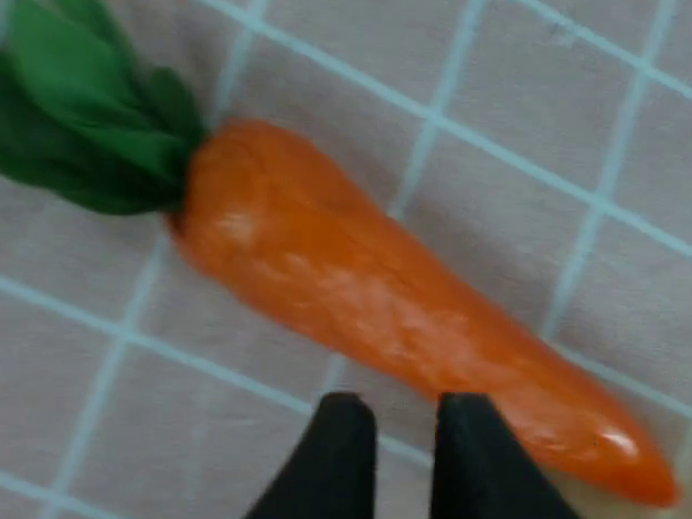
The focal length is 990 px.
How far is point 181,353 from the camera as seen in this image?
0.760ft

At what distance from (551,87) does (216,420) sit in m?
0.121

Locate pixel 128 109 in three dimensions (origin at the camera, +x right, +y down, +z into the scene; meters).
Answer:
(-0.049, -0.034, 0.225)

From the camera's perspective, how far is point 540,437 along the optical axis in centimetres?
24.6

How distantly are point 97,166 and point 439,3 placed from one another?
94mm

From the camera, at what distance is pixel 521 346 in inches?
9.63

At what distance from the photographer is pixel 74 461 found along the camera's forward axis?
0.740 feet

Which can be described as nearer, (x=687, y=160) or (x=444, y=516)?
(x=444, y=516)

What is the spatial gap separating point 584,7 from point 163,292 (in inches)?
5.28

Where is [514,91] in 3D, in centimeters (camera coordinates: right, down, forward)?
(4.4, -4.4, 25.7)

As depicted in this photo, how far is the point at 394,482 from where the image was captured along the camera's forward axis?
250 millimetres

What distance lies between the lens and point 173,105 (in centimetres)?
22.8

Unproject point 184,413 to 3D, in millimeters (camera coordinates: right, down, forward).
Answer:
(-37, 35, 233)

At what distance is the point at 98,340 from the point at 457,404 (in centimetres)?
13.2

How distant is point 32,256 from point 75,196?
0.052ft

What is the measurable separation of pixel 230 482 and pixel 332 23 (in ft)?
0.366

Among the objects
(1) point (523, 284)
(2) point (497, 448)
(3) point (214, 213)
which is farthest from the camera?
(1) point (523, 284)

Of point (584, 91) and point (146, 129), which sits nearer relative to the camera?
point (146, 129)

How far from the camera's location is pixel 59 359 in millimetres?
223

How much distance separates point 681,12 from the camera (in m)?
0.275

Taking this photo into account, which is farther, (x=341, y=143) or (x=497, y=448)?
(x=341, y=143)

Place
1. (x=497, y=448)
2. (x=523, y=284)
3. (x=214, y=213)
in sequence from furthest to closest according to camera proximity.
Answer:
(x=523, y=284) → (x=214, y=213) → (x=497, y=448)

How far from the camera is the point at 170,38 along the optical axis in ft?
0.744
